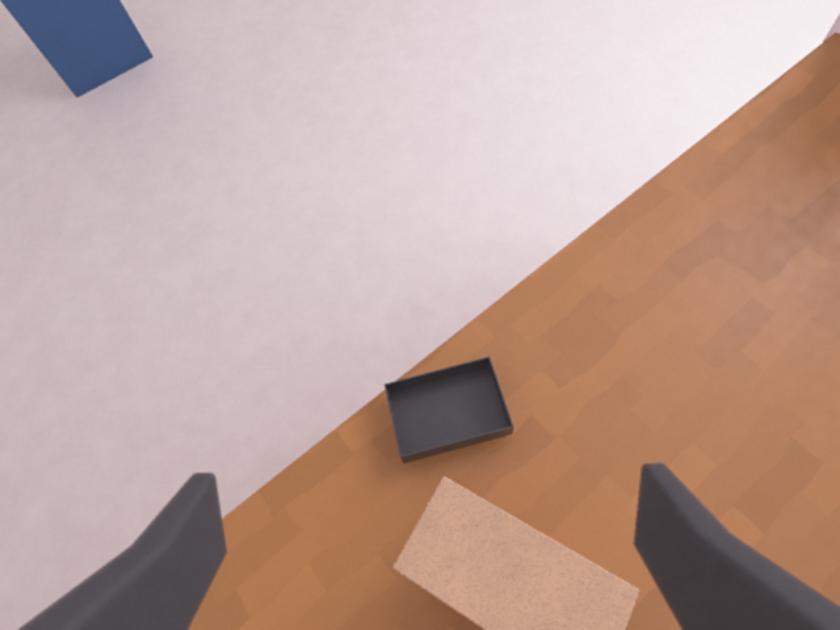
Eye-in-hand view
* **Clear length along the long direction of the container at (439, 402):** 14 centimetres
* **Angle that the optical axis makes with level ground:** 60 deg
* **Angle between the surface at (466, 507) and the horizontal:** 0 deg
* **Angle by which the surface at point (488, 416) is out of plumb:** 90 deg
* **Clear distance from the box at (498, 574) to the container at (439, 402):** 8 centimetres
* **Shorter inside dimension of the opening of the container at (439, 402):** 9 centimetres
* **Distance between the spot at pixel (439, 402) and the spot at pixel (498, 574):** 31 centimetres
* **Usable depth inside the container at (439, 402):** 3 centimetres
